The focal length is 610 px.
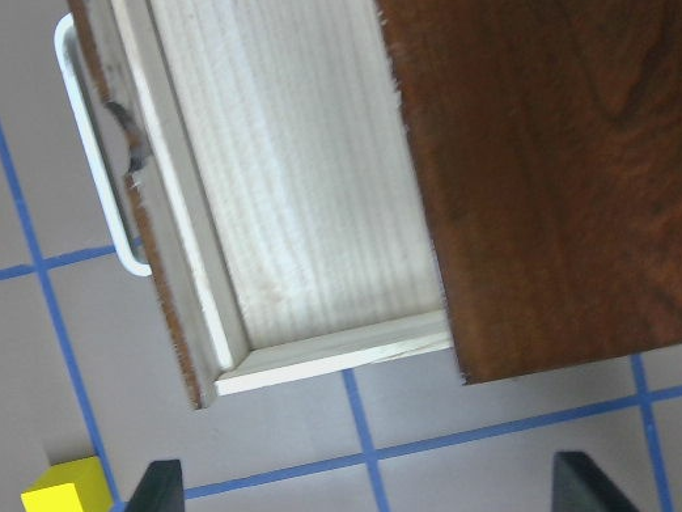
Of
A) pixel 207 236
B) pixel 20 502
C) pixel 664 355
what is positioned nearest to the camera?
pixel 207 236

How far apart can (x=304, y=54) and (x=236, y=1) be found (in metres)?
0.054

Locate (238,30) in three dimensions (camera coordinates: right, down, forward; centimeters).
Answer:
(-6.5, -14.2, 38.1)

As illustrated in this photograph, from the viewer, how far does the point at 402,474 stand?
1.804 ft

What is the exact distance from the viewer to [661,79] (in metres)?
0.291

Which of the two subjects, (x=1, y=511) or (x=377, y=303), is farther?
(x=1, y=511)

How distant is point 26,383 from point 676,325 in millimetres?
524

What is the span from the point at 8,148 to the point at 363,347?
37.6 centimetres

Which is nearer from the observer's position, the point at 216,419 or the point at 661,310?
the point at 661,310

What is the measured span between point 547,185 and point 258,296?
0.199 meters

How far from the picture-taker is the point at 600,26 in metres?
0.288

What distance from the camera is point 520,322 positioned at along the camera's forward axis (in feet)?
1.014

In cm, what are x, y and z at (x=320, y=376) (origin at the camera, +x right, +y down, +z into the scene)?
(-1.9, 10.7, 54.0)

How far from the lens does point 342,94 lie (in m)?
0.382

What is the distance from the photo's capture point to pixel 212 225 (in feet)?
1.317

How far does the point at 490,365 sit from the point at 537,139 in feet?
0.376

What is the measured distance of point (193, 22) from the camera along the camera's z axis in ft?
1.254

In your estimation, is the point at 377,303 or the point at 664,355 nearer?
the point at 377,303

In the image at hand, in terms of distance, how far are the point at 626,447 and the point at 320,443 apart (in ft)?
0.877

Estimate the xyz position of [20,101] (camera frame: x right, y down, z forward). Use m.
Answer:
(-0.278, -0.134, 0.515)

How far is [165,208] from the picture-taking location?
35.2 cm

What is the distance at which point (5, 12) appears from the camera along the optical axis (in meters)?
0.504

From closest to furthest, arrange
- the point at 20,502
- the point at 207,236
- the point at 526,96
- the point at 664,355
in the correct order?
the point at 526,96, the point at 207,236, the point at 664,355, the point at 20,502
